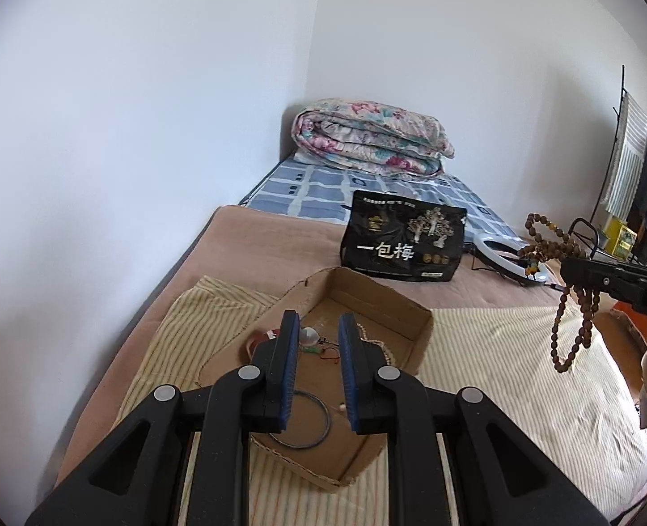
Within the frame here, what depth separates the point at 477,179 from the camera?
1594 millimetres

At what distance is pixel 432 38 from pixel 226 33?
4.668ft

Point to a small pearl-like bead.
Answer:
(308,335)

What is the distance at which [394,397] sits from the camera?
7.1cm

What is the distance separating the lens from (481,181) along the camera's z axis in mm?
1602

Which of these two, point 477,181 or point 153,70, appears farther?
point 477,181

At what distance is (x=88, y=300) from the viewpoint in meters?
0.233

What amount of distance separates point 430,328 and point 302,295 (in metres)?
0.172

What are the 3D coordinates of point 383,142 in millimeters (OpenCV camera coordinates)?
(265, -523, 1104)

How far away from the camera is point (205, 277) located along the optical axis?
0.409 m

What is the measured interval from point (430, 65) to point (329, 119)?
0.855 m

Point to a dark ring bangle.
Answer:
[302, 420]

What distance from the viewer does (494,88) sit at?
4.055 feet

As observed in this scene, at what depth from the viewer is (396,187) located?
106.9 cm

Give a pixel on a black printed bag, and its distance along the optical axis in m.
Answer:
(405, 248), 0.491 m

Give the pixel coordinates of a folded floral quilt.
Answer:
(368,137)

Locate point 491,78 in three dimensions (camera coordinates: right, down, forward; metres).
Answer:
(1.077, -1.138, 1.204)

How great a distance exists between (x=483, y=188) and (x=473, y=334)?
161.7cm

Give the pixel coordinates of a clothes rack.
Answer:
(634, 169)

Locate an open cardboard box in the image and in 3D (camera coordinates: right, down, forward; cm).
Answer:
(421, 326), at (13.5, 8.8, 35.6)

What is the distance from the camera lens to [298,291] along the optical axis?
350 mm

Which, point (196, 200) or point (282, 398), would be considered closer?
point (282, 398)

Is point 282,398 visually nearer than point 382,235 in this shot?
Yes
